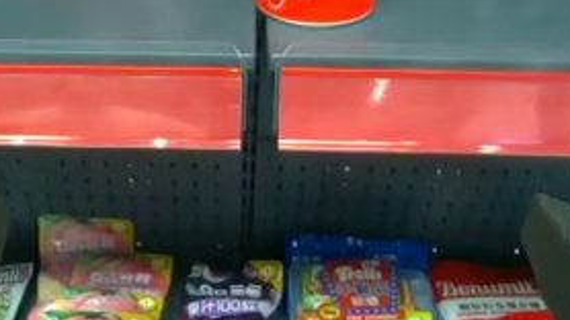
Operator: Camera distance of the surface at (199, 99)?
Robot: 32.4 centimeters.
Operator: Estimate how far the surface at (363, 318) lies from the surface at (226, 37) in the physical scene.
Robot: 42.5 centimeters.
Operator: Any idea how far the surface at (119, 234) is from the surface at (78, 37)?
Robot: 46.6 centimeters.
